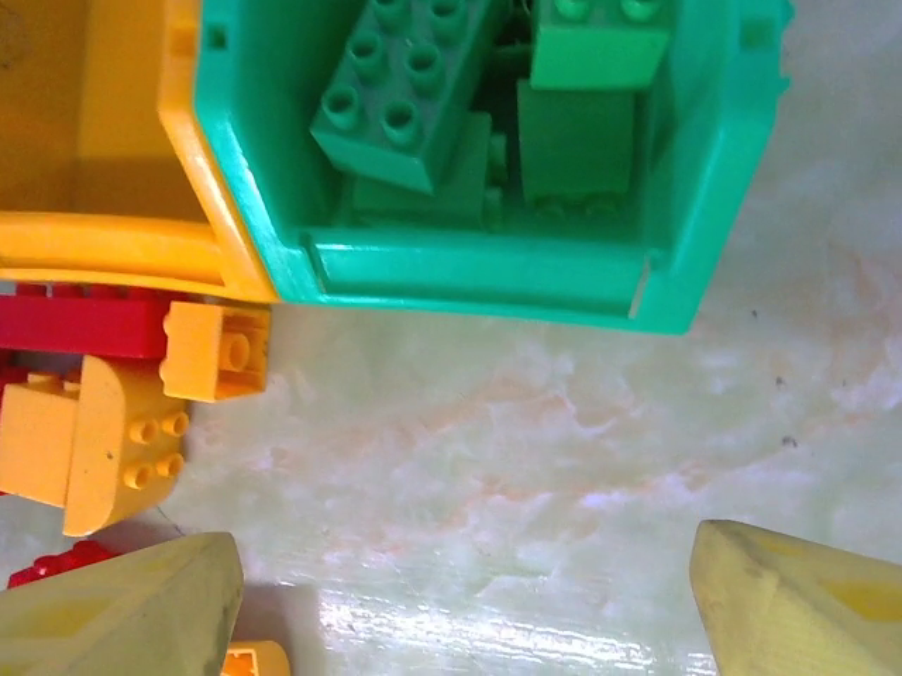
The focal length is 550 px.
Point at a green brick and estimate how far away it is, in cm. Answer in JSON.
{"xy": [578, 134], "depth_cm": 15.4}
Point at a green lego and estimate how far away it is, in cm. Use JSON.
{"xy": [396, 99], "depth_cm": 13.4}
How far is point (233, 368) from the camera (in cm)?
18.8
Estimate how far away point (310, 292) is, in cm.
16.3
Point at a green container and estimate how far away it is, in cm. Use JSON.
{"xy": [627, 264], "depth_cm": 13.9}
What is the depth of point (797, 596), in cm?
6.5
